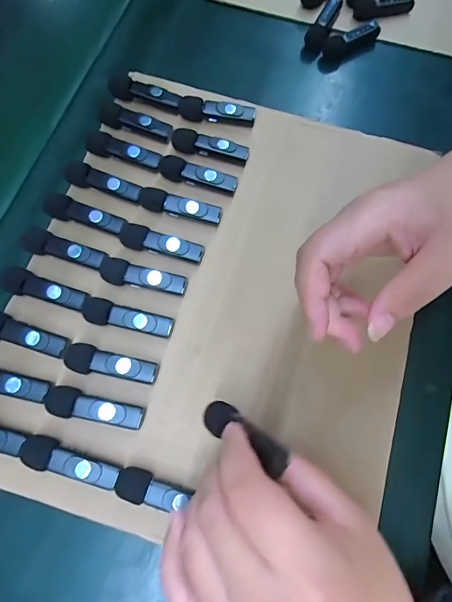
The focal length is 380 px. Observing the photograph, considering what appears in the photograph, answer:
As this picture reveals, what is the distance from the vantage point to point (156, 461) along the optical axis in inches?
10.50

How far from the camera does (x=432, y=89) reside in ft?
1.182

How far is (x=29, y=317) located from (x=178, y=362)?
0.115 meters

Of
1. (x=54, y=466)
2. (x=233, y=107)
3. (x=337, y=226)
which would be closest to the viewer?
(x=337, y=226)

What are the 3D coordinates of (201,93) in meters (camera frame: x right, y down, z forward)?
(-0.022, -0.188, 0.334)

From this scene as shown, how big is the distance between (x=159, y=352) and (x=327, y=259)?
6.02 inches

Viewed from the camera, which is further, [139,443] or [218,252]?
[218,252]

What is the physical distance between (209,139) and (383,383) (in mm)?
235

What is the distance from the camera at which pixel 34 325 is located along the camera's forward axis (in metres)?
0.288

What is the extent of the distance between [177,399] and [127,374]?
4.0cm

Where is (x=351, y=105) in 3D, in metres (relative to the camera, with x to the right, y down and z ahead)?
(0.126, -0.197, 0.367)

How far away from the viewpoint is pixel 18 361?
0.281 meters

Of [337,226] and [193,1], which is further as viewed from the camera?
[193,1]

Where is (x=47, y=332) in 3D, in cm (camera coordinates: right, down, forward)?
(-12.8, 2.2, 28.2)

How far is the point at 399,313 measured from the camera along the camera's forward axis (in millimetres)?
188

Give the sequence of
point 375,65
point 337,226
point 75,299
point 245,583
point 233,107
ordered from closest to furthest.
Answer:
point 245,583 → point 337,226 → point 75,299 → point 233,107 → point 375,65

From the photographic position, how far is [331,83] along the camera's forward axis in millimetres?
368

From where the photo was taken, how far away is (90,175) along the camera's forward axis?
1.002ft

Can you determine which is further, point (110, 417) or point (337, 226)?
point (110, 417)

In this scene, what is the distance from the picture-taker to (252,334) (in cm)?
29.3

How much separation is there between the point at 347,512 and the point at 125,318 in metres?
0.181

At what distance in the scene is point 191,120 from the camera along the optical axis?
33.0 centimetres

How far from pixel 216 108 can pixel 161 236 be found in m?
0.126
